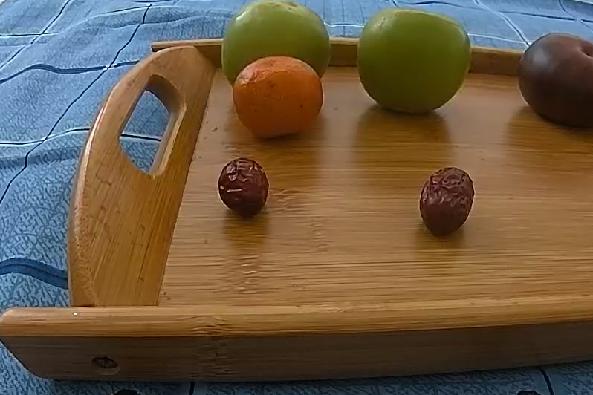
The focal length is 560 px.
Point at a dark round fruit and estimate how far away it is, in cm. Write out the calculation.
Pixel: (446, 194)
Opposite edges: (421, 195), (470, 207)
Span in pixels = √((470 - 421)² + (207 - 195)²) = 50 px
Real span ≈ 1.9 cm
Distance from the camera = focal length × real span / span in pixels = 560 × 1.9 / 50 = 21.3 cm
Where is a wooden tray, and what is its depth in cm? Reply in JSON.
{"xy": [335, 281], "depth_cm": 18.5}
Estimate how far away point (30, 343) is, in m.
0.14
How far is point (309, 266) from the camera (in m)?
0.19
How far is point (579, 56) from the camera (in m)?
0.27
